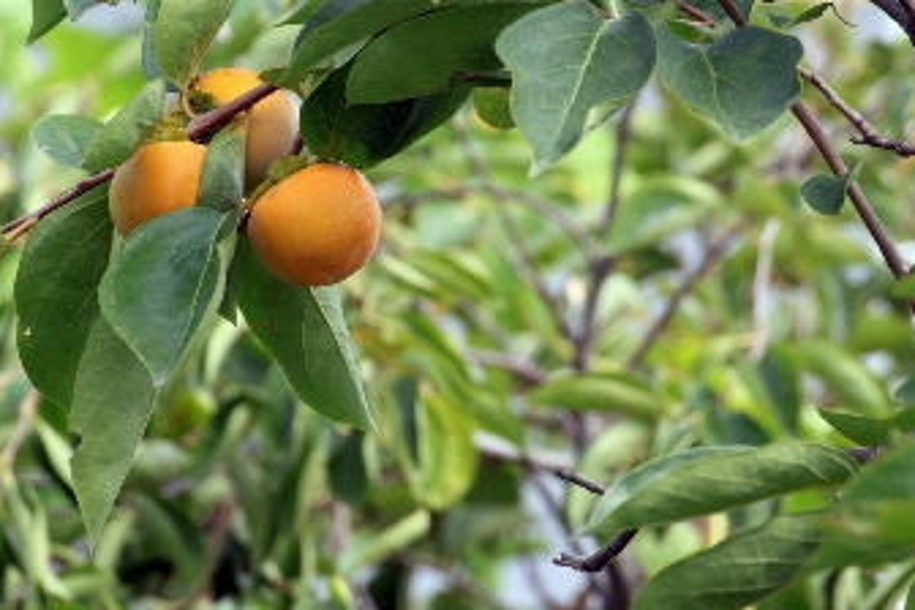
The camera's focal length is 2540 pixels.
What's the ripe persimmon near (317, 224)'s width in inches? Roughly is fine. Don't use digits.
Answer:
two inches
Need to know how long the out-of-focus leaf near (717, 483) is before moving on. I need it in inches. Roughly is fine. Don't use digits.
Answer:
four inches
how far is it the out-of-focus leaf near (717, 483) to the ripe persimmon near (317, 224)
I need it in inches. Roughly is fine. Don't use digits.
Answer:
seven inches
